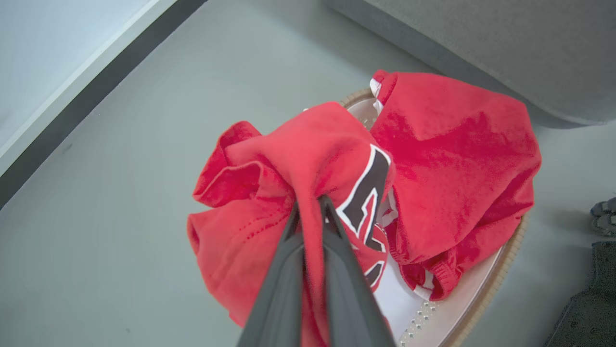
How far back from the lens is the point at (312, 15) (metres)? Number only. 0.481
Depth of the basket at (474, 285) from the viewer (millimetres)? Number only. 227
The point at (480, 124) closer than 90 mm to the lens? Nope.
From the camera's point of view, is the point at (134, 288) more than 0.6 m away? Nope.
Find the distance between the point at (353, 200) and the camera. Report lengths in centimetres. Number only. 10.6
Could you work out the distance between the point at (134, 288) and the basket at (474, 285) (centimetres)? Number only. 49.4
